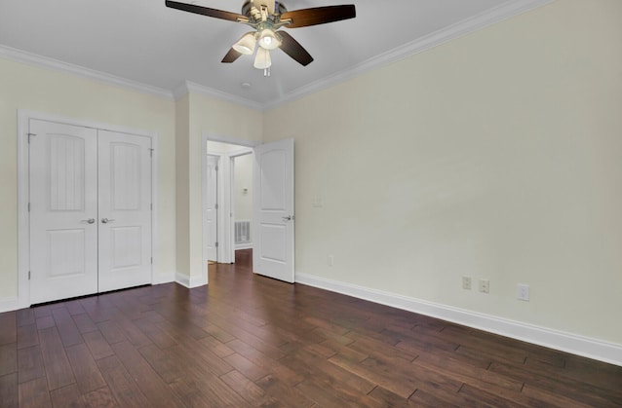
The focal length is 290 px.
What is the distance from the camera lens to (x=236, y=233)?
7.43m

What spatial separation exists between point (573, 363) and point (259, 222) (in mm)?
3780

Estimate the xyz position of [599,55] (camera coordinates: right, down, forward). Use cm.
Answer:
(208, -107, 212)

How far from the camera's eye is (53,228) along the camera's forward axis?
3.35 m

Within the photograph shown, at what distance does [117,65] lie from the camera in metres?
3.44

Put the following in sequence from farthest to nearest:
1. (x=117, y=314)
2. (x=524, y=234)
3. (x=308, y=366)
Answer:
(x=117, y=314) > (x=524, y=234) > (x=308, y=366)

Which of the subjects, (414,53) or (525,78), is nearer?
(525,78)

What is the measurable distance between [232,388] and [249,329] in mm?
832

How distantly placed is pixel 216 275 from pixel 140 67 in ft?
9.96

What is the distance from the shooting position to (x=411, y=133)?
3.05 metres

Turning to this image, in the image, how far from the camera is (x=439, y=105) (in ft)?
9.42

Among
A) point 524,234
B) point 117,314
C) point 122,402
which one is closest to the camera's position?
point 122,402

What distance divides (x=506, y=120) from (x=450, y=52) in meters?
0.87

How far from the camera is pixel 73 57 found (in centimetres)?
326

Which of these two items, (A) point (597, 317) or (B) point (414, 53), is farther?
(B) point (414, 53)

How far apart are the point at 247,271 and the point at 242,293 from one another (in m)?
1.27

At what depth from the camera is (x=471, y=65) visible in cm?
267

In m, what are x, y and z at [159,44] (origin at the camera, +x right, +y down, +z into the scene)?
(-1.54, -1.63, 2.99)

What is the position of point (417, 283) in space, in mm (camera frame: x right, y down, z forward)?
(1090, 815, 2995)

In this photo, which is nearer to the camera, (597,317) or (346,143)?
(597,317)

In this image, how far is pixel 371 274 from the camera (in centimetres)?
338

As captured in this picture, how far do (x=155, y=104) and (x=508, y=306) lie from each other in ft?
15.7

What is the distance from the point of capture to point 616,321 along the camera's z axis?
2047 millimetres
